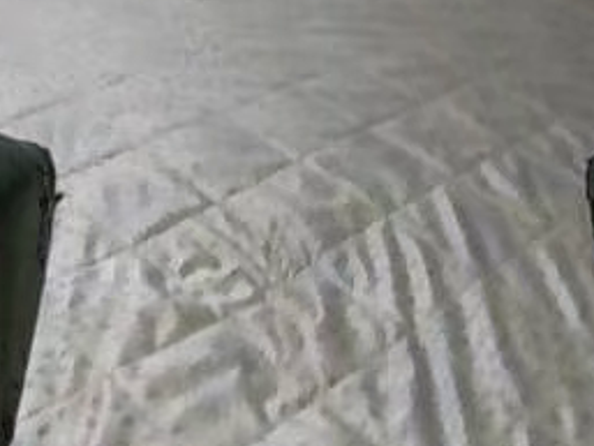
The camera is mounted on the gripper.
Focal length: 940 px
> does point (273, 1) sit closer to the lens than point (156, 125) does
no
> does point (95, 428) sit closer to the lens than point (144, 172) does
yes
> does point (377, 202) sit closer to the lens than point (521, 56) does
yes
